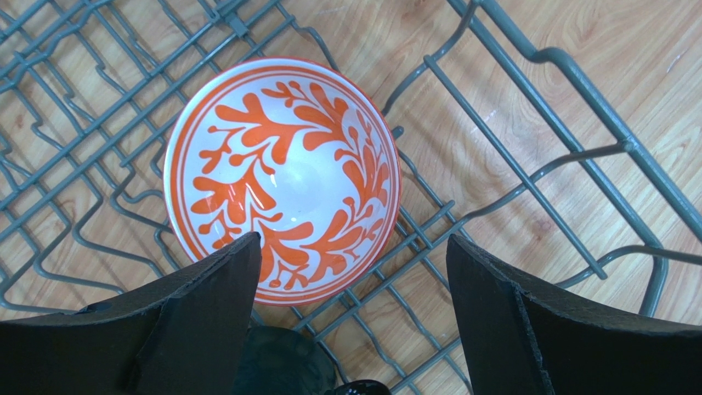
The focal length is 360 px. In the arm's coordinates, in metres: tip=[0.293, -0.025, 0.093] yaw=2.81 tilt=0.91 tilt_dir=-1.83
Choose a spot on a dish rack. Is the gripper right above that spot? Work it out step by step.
Dish rack: pixel (33, 206)
Going straight down, the gripper lands at: (359, 241)
Error right in the picture ≈ -0.228 m
Error up in the picture ≈ 0.016 m
Picture right, in the arm's axes = (cos(yaw), sin(yaw)) = (cos(2.81), sin(2.81)) = (-0.946, 0.326)
Picture up, in the arm's axes = (-sin(yaw), cos(yaw)) = (-0.326, -0.946)
Move = error right × picture right + error up × picture up = -0.228 × (-0.946, 0.326) + 0.016 × (-0.326, -0.946) = (0.210, -0.089) m
New position = tip + move = (0.293, -0.025) + (0.210, -0.089) = (0.503, -0.114) m
Distance to move = √(0.210² + (-0.089)²) = 0.228 m
Lined up (within 0.02 m)? 0.228 ≥ 0.02, so no
